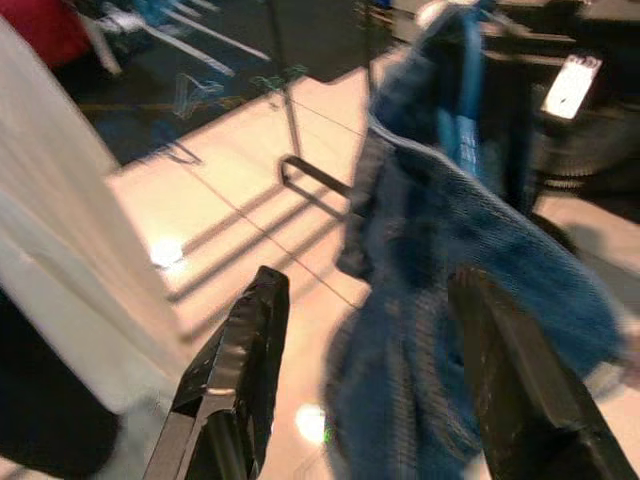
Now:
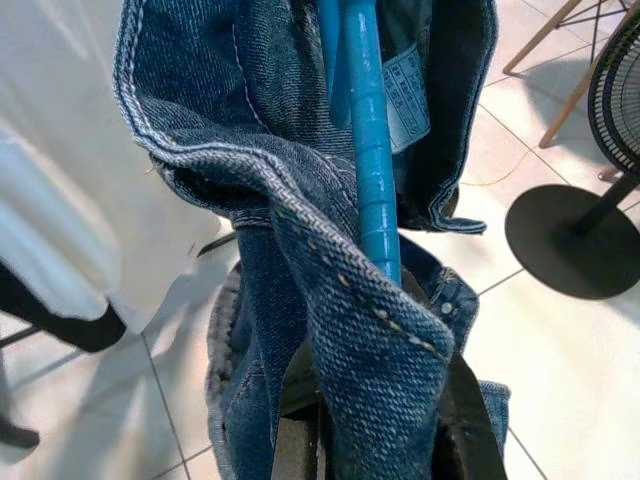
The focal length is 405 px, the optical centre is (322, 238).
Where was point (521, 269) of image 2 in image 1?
hidden
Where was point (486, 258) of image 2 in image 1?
hidden
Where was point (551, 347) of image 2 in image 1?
hidden
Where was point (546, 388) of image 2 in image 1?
hidden
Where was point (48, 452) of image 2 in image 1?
out of view
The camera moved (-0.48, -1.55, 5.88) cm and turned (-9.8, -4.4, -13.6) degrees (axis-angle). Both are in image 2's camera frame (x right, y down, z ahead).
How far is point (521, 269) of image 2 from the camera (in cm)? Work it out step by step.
In image 1: hidden, so can't triangulate
Estimated depth ≈ 90.9 cm
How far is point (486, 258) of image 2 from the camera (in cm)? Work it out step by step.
In image 1: hidden, so can't triangulate
Estimated depth ≈ 92.6 cm
